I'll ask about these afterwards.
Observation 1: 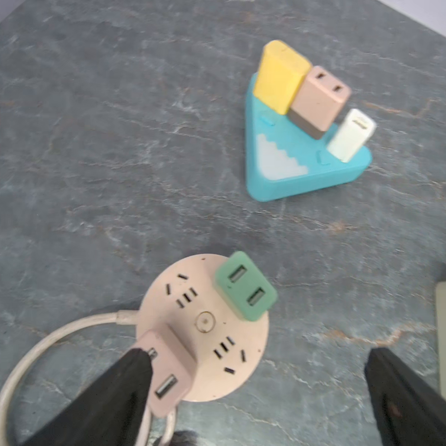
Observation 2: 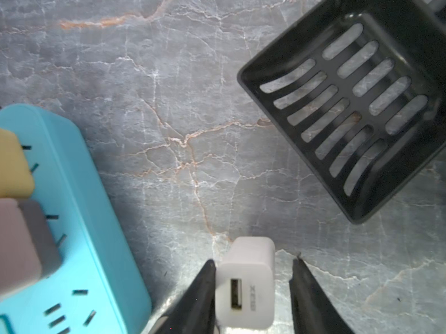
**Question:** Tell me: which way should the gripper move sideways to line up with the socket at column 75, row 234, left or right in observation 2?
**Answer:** left

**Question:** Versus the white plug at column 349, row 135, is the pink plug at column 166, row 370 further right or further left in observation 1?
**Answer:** left

